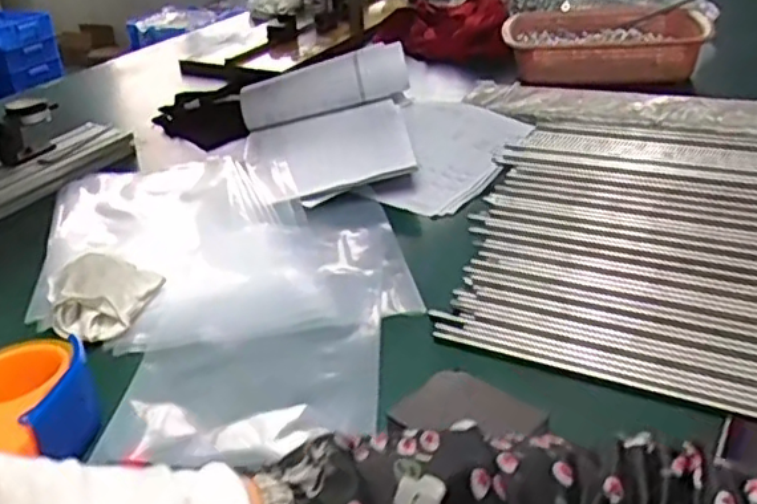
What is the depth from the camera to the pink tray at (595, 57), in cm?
121.3
